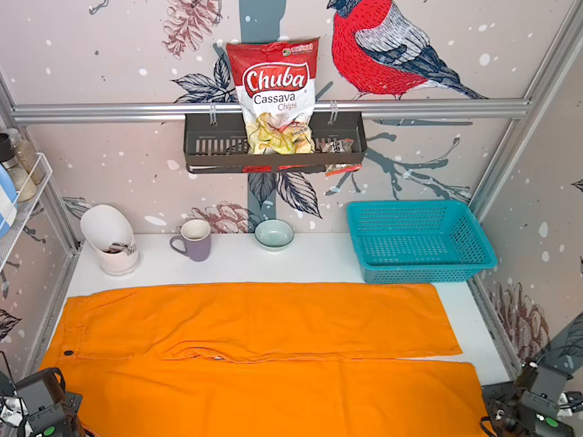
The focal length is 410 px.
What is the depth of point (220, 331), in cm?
103.2
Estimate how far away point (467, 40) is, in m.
0.849
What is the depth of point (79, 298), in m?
1.094
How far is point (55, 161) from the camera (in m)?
1.083
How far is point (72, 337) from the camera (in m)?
1.025
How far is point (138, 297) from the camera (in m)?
1.094
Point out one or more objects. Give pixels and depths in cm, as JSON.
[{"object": "teal plastic basket", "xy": [411, 240], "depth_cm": 123.6}, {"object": "dark lid spice jar", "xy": [0, 144], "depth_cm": 80.5}]
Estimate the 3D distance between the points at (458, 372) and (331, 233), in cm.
52.4
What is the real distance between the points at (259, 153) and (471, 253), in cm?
67.3
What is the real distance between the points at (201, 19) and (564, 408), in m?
0.993
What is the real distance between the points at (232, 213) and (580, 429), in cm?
96.8
